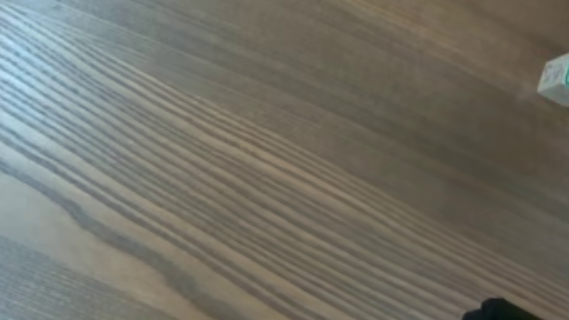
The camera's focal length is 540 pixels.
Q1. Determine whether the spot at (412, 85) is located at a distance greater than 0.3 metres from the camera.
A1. yes

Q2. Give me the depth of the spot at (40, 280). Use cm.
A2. 36.2 centimetres

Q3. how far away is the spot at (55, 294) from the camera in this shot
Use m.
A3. 0.363 metres

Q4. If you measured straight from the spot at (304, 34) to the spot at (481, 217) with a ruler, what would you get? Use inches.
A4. 7.7 inches

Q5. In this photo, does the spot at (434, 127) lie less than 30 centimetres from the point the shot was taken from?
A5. no

